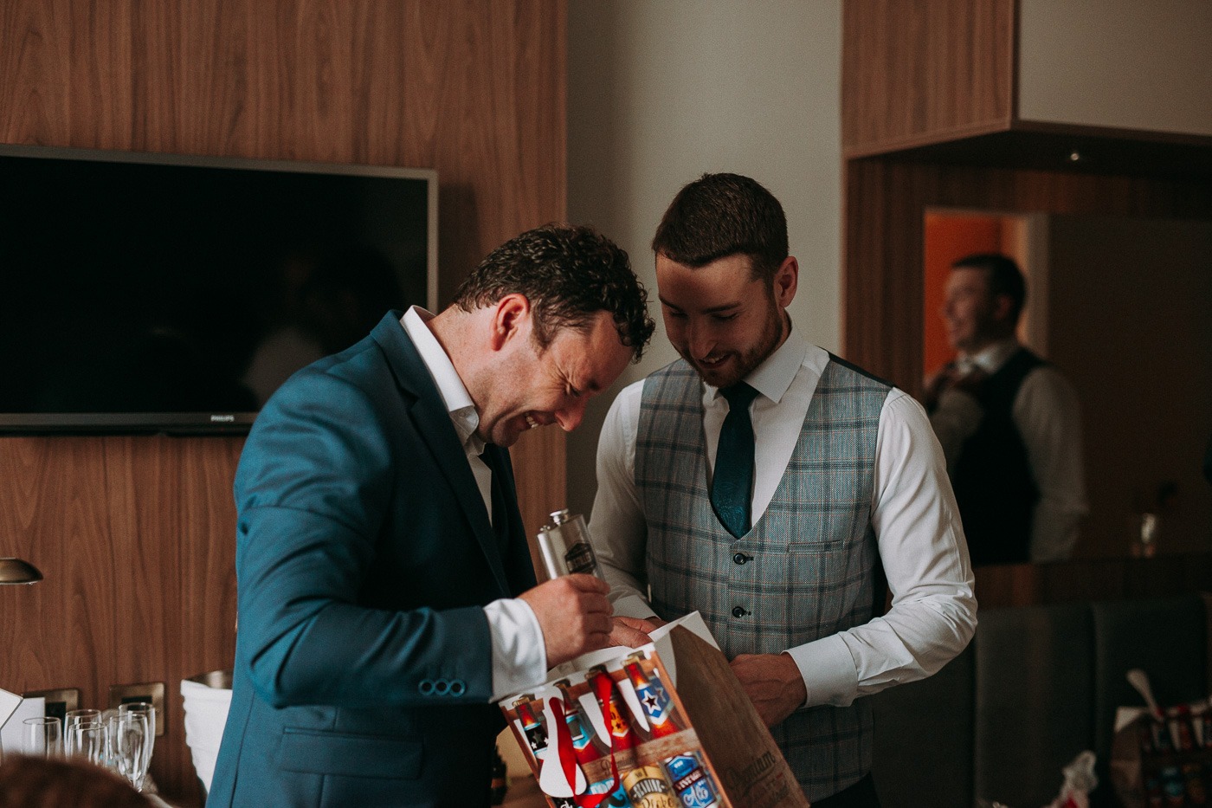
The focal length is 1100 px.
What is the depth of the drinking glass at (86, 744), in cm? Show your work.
Edges: (96, 718), (96, 764)
True span ≈ 7.5 cm
Span in the image = 764 - 718 = 46 px
Depth = focal length * true span / span in the image = 1100 * 7.5 / 46 = 179.3 cm
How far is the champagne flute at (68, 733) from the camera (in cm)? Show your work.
Edges: (81, 708), (81, 753)
True span ≈ 7.3 cm
Span in the image = 753 - 708 = 45 px
Depth = focal length * true span / span in the image = 1100 * 7.3 / 45 = 178.4 cm
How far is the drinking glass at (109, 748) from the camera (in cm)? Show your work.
Edges: (110, 708), (107, 767)
True span ≈ 9.7 cm
Span in the image = sqrt((110 - 107)^2 + (767 - 708)^2) = 59 px
Depth = focal length * true span / span in the image = 1100 * 9.7 / 59 = 180.8 cm
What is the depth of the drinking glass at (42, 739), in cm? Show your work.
Edges: (42, 716), (42, 755)
True span ≈ 6.4 cm
Span in the image = 755 - 716 = 39 px
Depth = focal length * true span / span in the image = 1100 * 6.4 / 39 = 180.5 cm
